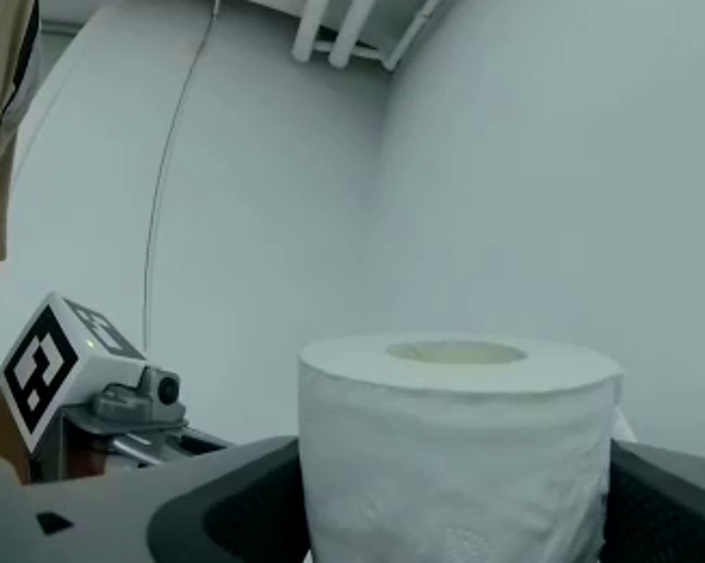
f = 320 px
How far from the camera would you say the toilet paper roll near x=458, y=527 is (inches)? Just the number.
2.5
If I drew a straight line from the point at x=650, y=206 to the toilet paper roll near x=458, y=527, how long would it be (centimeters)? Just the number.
40.0
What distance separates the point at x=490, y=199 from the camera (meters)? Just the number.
0.582
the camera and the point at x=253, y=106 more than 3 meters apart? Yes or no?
No.
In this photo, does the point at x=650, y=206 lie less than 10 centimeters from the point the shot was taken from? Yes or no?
No.
